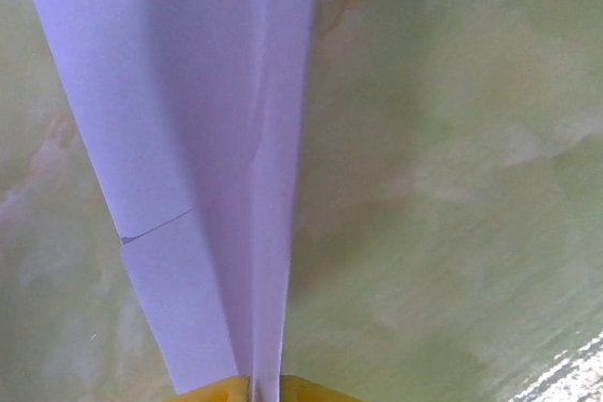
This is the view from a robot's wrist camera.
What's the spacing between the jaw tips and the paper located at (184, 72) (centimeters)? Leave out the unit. 8
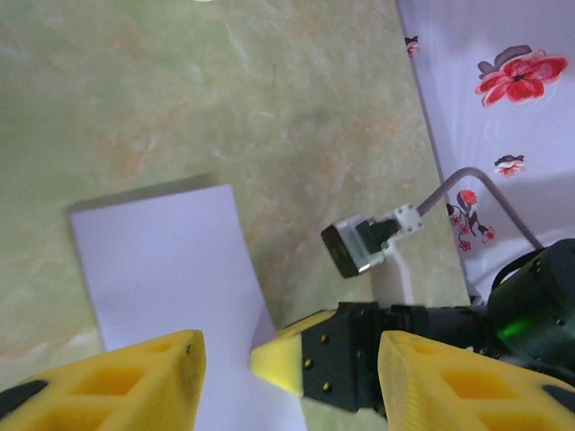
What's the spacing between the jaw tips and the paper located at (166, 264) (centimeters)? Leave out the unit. 14
